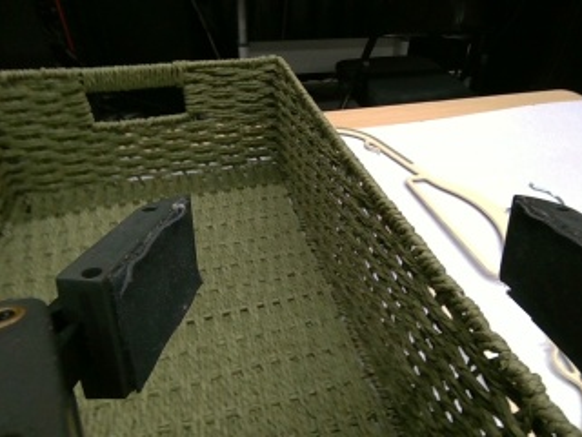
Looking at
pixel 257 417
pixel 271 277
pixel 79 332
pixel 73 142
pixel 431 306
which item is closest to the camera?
pixel 79 332

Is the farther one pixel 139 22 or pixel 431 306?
pixel 139 22

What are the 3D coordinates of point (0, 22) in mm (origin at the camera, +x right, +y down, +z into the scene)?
(-722, -489, 1051)

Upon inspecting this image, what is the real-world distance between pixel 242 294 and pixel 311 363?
7.5cm

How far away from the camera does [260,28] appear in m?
1.54

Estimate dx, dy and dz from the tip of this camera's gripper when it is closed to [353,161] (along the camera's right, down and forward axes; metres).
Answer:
(0.022, -0.028, 0.119)

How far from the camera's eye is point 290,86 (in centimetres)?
33.4

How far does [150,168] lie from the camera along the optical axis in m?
0.40

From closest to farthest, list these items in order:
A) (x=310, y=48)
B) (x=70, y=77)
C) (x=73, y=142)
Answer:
(x=70, y=77) < (x=73, y=142) < (x=310, y=48)

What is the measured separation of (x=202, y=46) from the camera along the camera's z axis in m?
1.55

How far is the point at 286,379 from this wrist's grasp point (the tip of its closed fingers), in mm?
174

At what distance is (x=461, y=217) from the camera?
0.38 m

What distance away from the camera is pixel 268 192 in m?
0.40

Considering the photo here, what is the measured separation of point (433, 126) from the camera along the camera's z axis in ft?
1.73

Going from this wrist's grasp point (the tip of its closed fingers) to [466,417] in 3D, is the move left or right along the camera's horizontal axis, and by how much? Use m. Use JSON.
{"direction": "right", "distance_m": 0.056}

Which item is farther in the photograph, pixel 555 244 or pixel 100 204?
pixel 100 204

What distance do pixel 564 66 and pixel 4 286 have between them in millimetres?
1433

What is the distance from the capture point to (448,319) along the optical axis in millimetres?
156

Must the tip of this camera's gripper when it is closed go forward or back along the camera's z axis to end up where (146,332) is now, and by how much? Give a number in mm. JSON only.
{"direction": "back", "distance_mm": 27}

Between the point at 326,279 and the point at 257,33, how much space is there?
58.14 inches

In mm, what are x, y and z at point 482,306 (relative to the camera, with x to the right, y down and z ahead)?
(149, 69, 294)

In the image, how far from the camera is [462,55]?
1388mm

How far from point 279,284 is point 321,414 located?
0.10m

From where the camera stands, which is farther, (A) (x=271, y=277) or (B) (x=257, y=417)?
(A) (x=271, y=277)

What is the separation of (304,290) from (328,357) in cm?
5.8

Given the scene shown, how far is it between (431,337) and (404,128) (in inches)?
15.88

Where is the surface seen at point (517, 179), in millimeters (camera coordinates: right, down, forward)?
(261, -45, 433)
